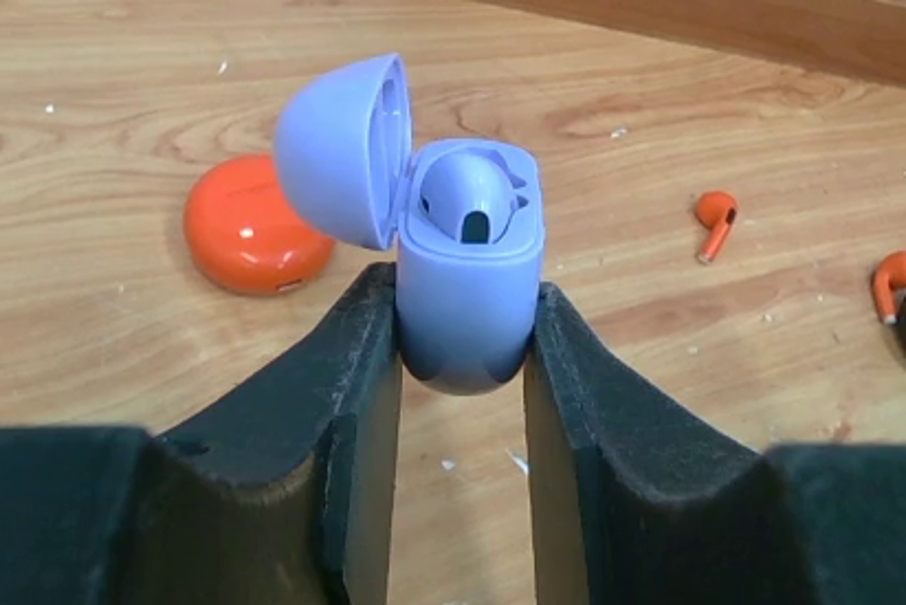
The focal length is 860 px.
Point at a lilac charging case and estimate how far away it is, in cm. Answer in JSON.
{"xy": [458, 205], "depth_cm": 11.4}
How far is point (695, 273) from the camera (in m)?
0.333
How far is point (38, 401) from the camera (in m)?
0.239
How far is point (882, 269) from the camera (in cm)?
35.3
